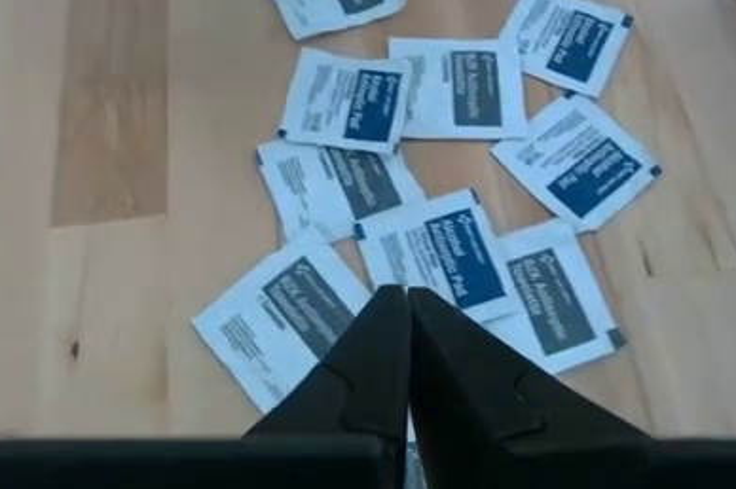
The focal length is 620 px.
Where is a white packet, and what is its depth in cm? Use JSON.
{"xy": [581, 163], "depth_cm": 25.0}
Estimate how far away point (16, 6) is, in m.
0.28
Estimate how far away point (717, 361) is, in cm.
21.8
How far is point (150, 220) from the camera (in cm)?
23.9
